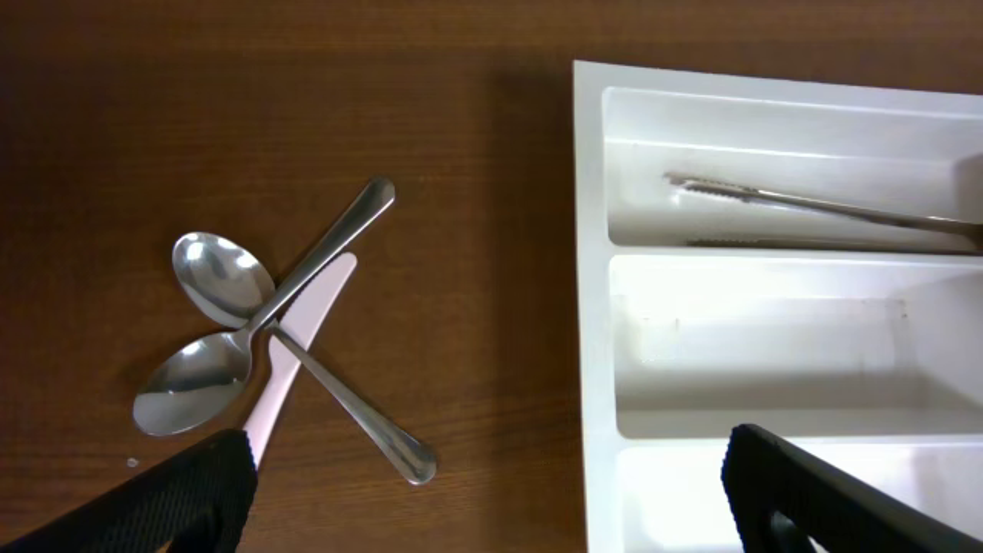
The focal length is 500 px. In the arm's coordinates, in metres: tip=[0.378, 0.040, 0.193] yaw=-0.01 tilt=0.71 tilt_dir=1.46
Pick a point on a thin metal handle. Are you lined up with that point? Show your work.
Thin metal handle: pixel (407, 453)
Where the gripper would land if lowered straight down: (458, 420)
Error right in the image ≈ -0.028 m
Error up in the image ≈ -0.019 m
Image right, in the arm's axes = (cos(yaw), sin(yaw)) = (cos(-0.01), sin(-0.01)) = (1.000, -0.010)
Image up, in the arm's axes = (-sin(yaw), cos(yaw)) = (0.010, 1.000)
Move = error right × image right + error up × image up = -0.028 × (1.000, -0.010) + (-0.019) × (0.010, 1.000) = (-0.028, -0.019) m
Target = tip + move = (0.378, 0.040) + (-0.028, -0.019) = (0.350, 0.021) m
Length of the move = √((-0.028)² + (-0.019)²) = 0.034 m
Lined up (within 0.02 m)? 0.034 ≥ 0.02, so no
